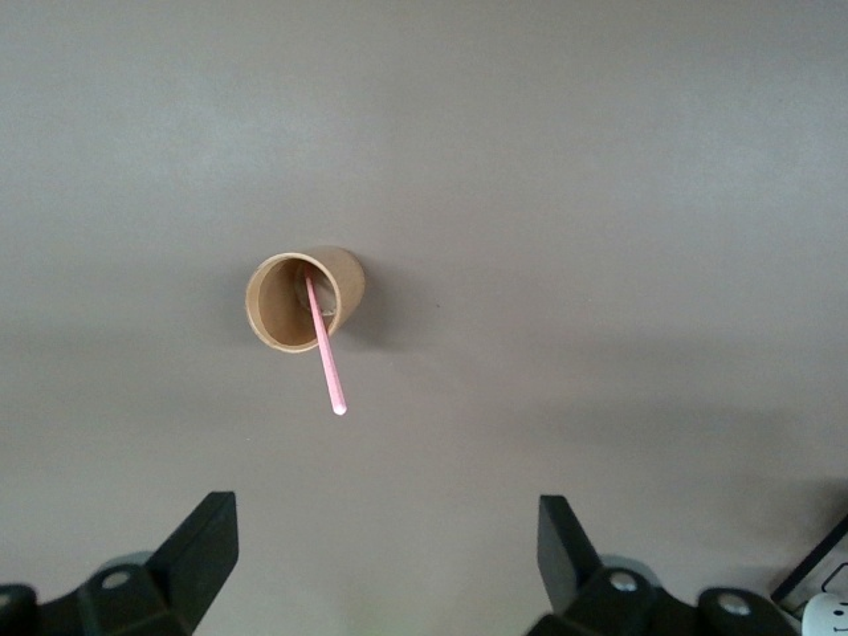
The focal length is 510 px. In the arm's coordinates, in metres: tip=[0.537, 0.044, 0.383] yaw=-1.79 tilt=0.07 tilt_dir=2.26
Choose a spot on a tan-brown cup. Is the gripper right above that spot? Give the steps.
Tan-brown cup: pixel (278, 304)
Going straight down, the gripper lands at: (428, 314)
Error right in the picture ≈ -0.136 m
Error up in the picture ≈ 0.023 m
Picture right, in the arm's axes = (cos(yaw), sin(yaw)) = (cos(-1.79), sin(-1.79)) = (-0.217, -0.976)
Picture up, in the arm's axes = (-sin(yaw), cos(yaw)) = (0.976, -0.217)
Move = error right * picture right + error up * picture up = -0.136 * (-0.217, -0.976) + 0.023 * (0.976, -0.217) = (0.052, 0.128) m
Target = tip + move = (0.537, 0.044) + (0.052, 0.128) = (0.589, 0.172) m
Length of the move = sqrt(0.052^2 + 0.128^2) = 0.138 m
Lined up (within 0.02 m)? 0.138 >= 0.02, so no
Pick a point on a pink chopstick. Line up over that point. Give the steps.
Pink chopstick: pixel (339, 407)
Going straight down, the gripper lands at: (428, 314)
Error right in the picture ≈ -0.059 m
Error up in the picture ≈ -0.036 m
Picture right, in the arm's axes = (cos(yaw), sin(yaw)) = (cos(-1.79), sin(-1.79)) = (-0.217, -0.976)
Picture up, in the arm's axes = (-sin(yaw), cos(yaw)) = (0.976, -0.217)
Move = error right * picture right + error up * picture up = -0.059 * (-0.217, -0.976) + (-0.036) * (0.976, -0.217) = (-0.022, 0.065) m
Target = tip + move = (0.537, 0.044) + (-0.022, 0.065) = (0.515, 0.109) m
Length of the move = sqrt((-0.022)^2 + 0.065^2) = 0.069 m
Lined up before the move (within 0.02 m)? 0.069 >= 0.02, so no
